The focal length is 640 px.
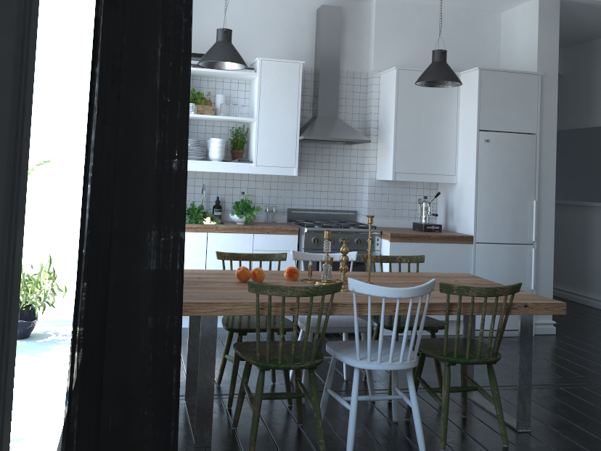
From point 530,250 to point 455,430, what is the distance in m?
2.71

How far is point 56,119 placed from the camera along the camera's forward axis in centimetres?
220

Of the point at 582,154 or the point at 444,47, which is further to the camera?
the point at 582,154

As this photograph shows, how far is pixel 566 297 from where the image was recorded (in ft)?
26.2

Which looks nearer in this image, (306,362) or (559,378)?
(306,362)

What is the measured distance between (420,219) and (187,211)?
217 cm

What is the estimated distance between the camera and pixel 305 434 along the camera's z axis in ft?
11.3

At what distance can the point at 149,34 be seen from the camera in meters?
0.34

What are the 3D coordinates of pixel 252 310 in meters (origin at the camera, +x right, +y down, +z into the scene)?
(-0.22, 0.39, 3.06)

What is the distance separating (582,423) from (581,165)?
4.57 meters

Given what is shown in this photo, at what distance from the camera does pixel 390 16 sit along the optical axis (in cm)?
610

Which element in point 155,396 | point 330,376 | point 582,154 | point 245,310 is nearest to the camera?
point 155,396

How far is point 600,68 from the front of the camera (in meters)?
7.34

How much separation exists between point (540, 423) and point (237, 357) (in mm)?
1736

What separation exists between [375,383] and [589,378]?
1571 millimetres

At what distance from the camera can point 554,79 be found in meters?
5.90

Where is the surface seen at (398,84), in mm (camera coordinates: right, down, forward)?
(896, -1286, 5775)

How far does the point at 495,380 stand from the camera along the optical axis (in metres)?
3.46

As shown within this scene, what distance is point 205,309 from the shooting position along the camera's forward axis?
301 centimetres

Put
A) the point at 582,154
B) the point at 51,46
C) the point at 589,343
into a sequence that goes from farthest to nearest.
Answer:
the point at 582,154 > the point at 589,343 > the point at 51,46

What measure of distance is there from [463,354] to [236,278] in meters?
1.27

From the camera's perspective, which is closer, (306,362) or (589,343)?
(306,362)

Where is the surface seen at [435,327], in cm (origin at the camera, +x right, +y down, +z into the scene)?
(83, 62, 405)
